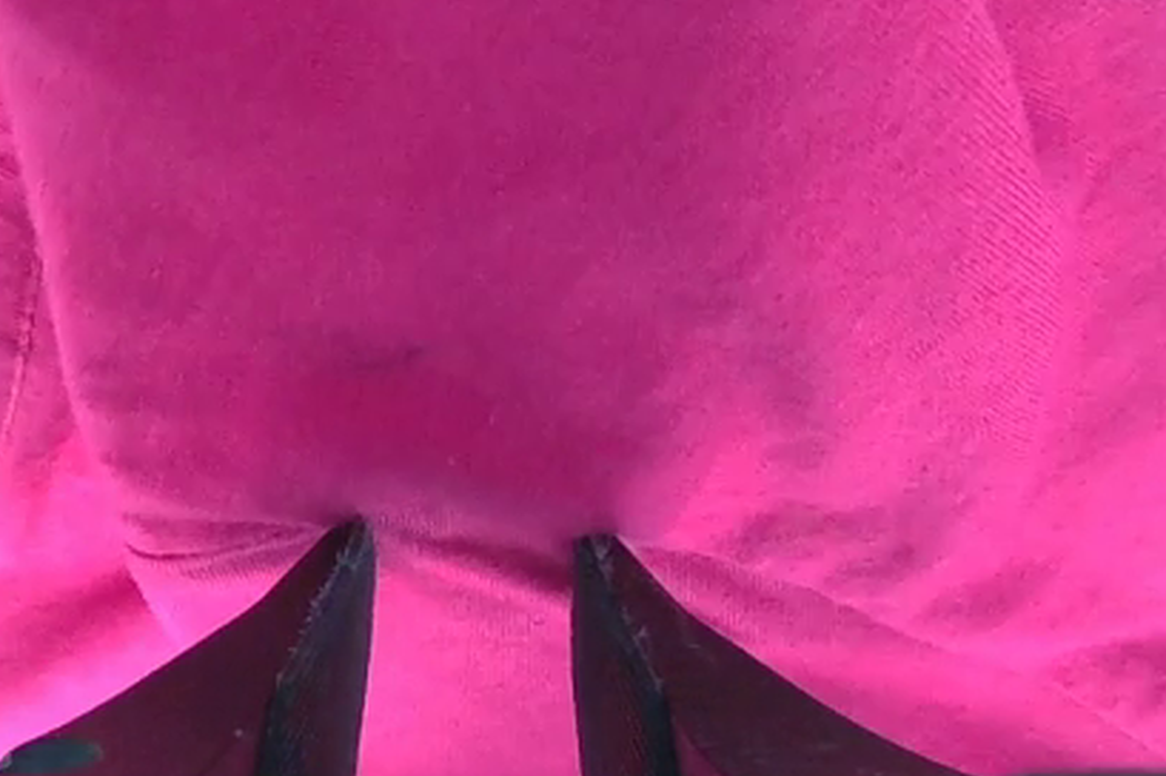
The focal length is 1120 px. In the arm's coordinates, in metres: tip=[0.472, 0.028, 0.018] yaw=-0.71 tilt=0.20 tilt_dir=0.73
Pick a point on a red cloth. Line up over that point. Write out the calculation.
Red cloth: at (491, 129)
Going straight down, the gripper lands at: (470, 546)
Offset right in the picture ≈ 0.002 m
Offset up in the picture ≈ 0.061 m
Picture right, in the arm's axes = (cos(yaw), sin(yaw)) = (cos(-0.71), sin(-0.71)) = (0.758, -0.652)
Picture up, in the arm's axes = (-sin(yaw), cos(yaw)) = (0.652, 0.758)
Move = offset right × picture right + offset up × picture up = 0.002 × (0.758, -0.652) + 0.061 × (0.652, 0.758) = (0.041, 0.045) m
New position = tip + move = (0.472, 0.028) + (0.041, 0.045) = (0.513, 0.073) m
Length of the move = √(0.041² + 0.045²) = 0.061 m
Lined up before moving (within 0.02 m)? 0.061 ≥ 0.02, so no
